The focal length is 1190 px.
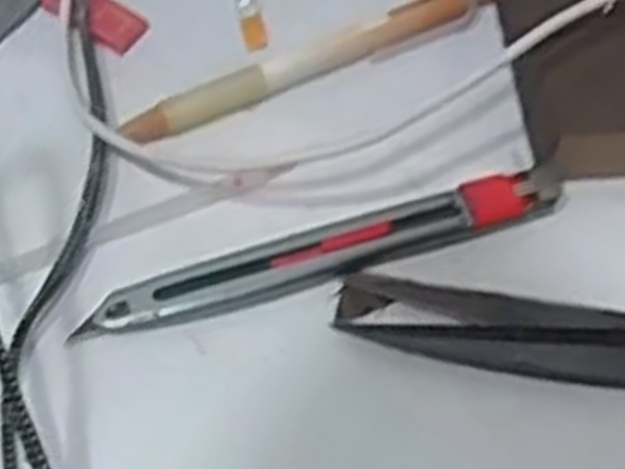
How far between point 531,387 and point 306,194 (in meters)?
0.09

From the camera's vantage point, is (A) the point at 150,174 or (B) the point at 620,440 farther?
(A) the point at 150,174

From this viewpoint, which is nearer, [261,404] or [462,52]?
[261,404]

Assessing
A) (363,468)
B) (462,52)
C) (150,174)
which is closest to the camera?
(363,468)

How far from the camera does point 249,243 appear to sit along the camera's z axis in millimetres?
354

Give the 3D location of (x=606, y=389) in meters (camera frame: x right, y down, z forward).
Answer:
(0.082, 0.043, 0.339)

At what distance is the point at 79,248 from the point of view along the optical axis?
0.34 m

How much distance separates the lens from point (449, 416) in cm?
33.1

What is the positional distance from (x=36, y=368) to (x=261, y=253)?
7.4 cm

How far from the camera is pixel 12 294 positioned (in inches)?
13.52

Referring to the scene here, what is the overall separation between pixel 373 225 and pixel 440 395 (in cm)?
5.5

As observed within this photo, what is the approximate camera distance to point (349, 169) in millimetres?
376

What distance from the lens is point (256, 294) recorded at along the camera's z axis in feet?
1.13

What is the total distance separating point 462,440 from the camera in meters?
0.33

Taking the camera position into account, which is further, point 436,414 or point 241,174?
point 241,174

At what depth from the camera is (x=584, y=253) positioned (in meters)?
0.36

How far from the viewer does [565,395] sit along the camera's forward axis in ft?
1.11

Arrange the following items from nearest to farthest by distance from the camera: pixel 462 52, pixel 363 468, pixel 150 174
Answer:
pixel 363 468
pixel 150 174
pixel 462 52

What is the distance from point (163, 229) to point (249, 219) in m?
0.03

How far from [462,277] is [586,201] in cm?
4.7

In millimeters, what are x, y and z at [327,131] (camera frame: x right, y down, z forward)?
(4, -33, 385)

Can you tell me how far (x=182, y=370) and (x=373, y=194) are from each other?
8.5 cm

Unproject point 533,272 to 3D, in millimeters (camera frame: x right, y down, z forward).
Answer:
(64, 11, 354)
